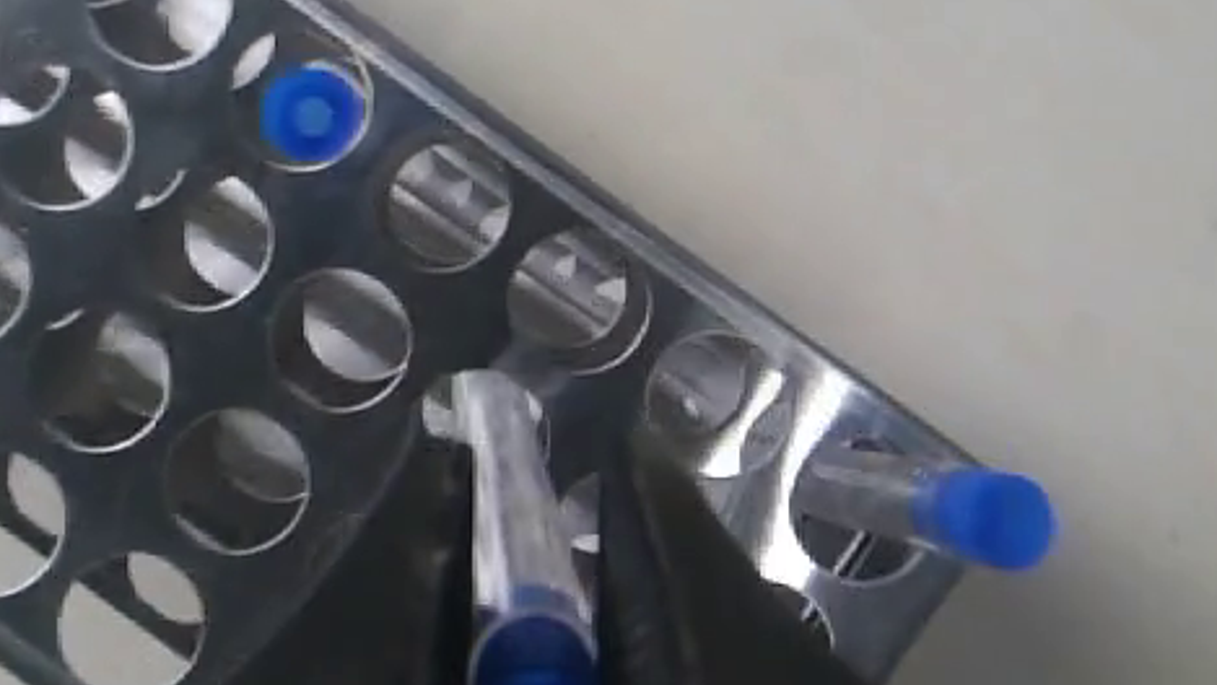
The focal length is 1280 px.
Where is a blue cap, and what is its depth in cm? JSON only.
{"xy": [992, 517], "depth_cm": 15.6}
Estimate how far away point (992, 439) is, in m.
0.28
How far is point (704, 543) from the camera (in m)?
0.10
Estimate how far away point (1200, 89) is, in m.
0.28
